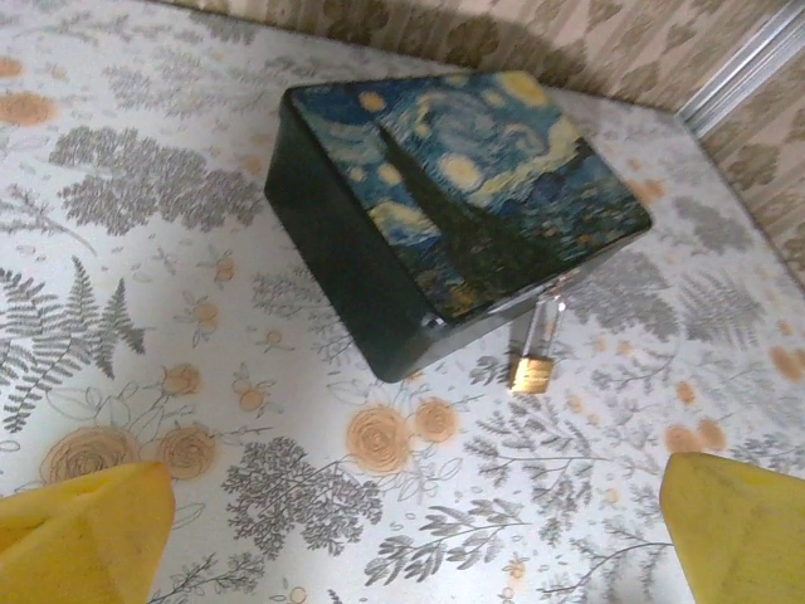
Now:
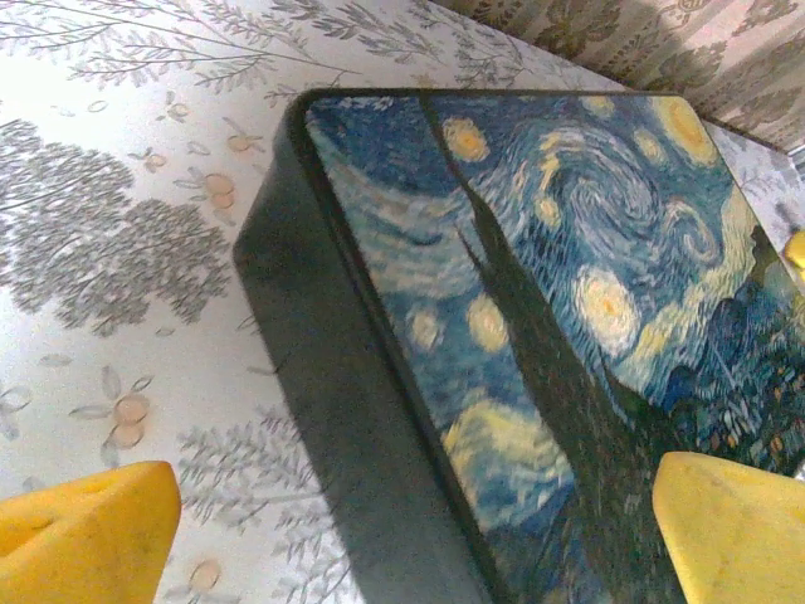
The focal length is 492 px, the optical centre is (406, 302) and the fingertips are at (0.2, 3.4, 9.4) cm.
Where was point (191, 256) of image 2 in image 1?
[242, 195]
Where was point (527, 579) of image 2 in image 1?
[414, 264]
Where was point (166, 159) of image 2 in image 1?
[221, 150]
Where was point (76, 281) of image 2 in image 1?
[187, 208]
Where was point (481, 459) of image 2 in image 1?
[388, 221]
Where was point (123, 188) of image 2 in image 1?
[202, 165]
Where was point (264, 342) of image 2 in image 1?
[288, 234]
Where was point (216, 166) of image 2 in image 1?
[248, 151]
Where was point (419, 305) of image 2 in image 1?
[353, 166]
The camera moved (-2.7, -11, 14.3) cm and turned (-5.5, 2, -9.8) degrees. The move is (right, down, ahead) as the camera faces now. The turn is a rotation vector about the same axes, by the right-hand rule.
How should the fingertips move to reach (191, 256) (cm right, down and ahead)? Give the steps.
Match in image 1: (242, 195)
Lens distortion: small
Corrected for the turn = (242, 195) rotated by (5.5, -2, 9.8) degrees = (243, 114)
Parallax in y = 114 - 256 = -142 px
Pixels from centre = 114 - 302 = -188 px
Depth = (focal length * move down - pixels from centre * move ahead) / parallax = (492 * (-11) - (-188) * 14.3) / (-142) = (-5412 - (-2688.4)) / (-142) = -2723.6 / (-142) = 19.2 cm
Right of the camera = (x - centre x) * depth / focal length = (191 - 406) * 19.2 / 492 = -8.4 cm
Down from the camera = (y - centre y) * depth / focal length = (256 - 302) * 19.2 / 492 = -1.8 cm
From the fingertips = (right, down, depth) - fingertips = (-8.4, -1.8, 19.2) - (0.2, 3.4, 9.4) = (-8.6, -5.2, 9.8) cm
Would the fingertips close on that exact spot? no
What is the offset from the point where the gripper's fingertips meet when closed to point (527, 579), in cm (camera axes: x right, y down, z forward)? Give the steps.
Match in image 1: (414, 264)
Lens distortion: small
Corrected for the turn = (414, 264) rotated by (5.5, -2, 9.8) degrees = (407, 217)
Parallax in y = 217 - 579 = -362 px
Pixels from centre = 217 - 302 = -85 px
Depth = (focal length * move down - pixels from centre * move ahead) / parallax = (492 * (-11) - (-85) * 14.3) / (-362) = (-5412 - (-1215.5)) / (-362) = -4196.5 / (-362) = 11.6 cm
Right of the camera = (x - centre x) * depth / focal length = (527 - 406) * 11.6 / 492 = 2.9 cm
Down from the camera = (y - centre y) * depth / focal length = (579 - 302) * 11.6 / 492 = 6.5 cm
From the fingertips = (right, down, depth) - fingertips = (2.9, 6.5, 11.6) - (0.2, 3.4, 9.4) = (2.7, 3.1, 2.2) cm
Would the fingertips close on that exact spot? no
